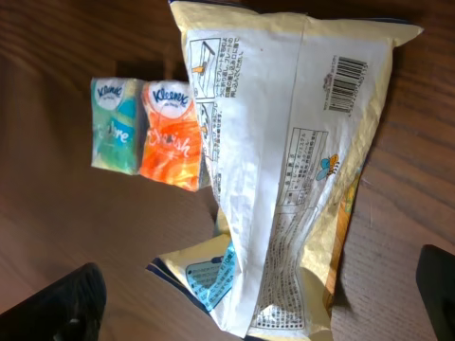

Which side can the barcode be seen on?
right
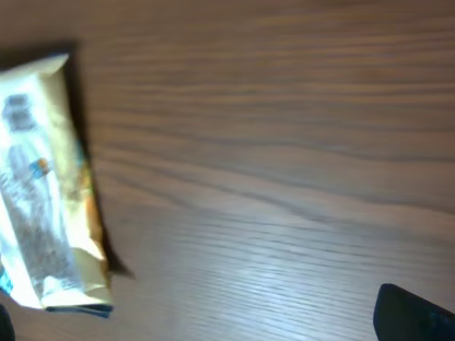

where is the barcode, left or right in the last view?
left
